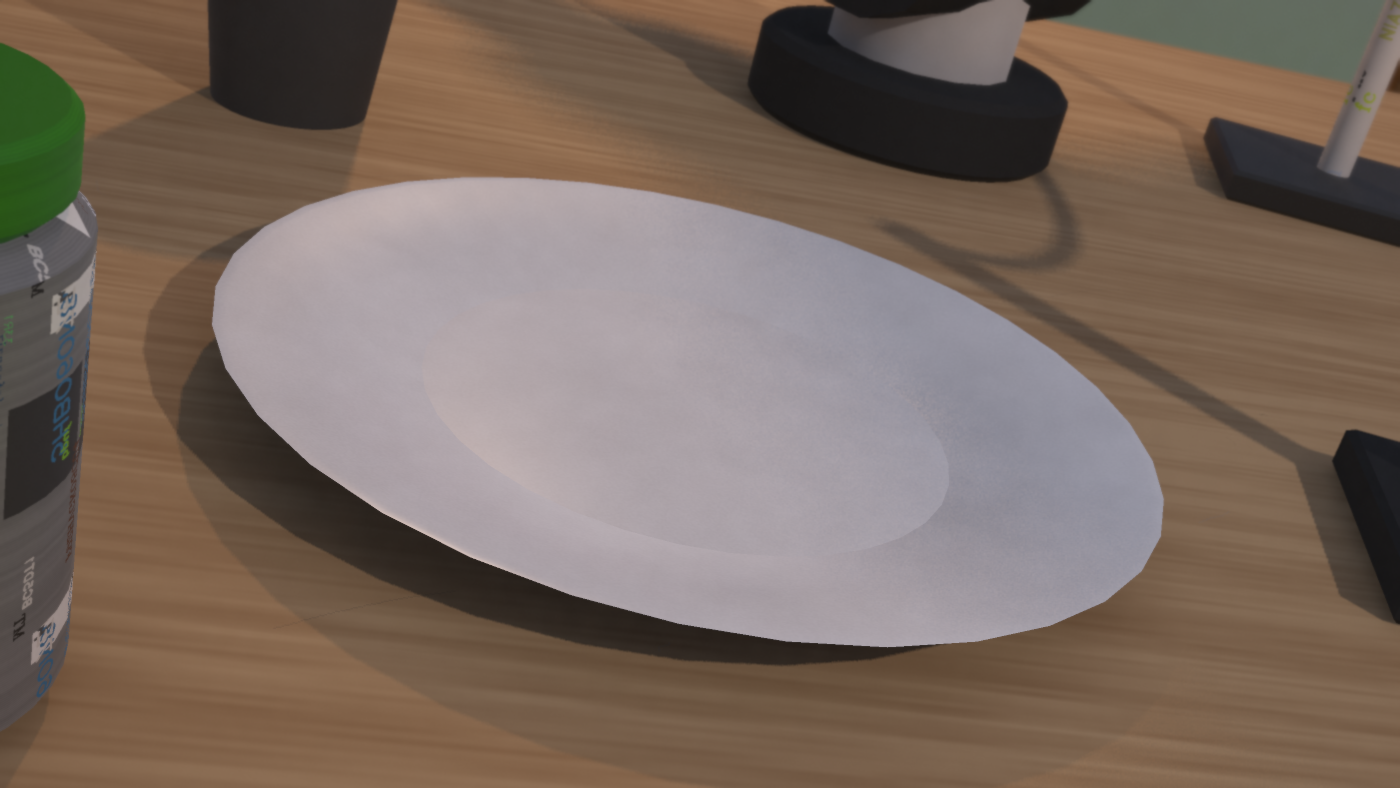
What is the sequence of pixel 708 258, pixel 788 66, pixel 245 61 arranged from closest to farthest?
1. pixel 708 258
2. pixel 245 61
3. pixel 788 66

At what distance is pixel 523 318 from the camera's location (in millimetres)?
456

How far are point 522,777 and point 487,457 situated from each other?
10.7 cm

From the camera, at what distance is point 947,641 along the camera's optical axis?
13.00 inches

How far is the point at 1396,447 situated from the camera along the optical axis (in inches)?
19.33

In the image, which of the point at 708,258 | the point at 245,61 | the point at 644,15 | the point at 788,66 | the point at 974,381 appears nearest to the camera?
the point at 974,381

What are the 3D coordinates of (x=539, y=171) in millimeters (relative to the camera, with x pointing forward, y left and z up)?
(580, 58, 80)

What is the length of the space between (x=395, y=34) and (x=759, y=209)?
0.20 metres

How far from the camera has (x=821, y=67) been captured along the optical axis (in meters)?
0.68

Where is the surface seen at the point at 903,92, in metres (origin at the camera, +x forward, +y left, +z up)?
(0.670, -0.084, 0.125)

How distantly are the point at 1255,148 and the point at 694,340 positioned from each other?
451mm

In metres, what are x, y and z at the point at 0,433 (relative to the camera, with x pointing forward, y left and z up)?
(0.236, 0.102, -0.006)

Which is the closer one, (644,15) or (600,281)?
(600,281)

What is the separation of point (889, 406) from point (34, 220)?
0.28 metres

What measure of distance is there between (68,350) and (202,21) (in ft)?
1.44

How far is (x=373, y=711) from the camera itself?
298 mm

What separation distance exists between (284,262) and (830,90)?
1.044ft

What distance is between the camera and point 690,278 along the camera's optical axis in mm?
503

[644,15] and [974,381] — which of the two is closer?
[974,381]

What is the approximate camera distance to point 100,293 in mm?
420

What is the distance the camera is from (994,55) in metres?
0.70

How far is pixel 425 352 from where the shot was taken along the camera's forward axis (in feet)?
1.39

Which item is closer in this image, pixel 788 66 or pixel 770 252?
pixel 770 252
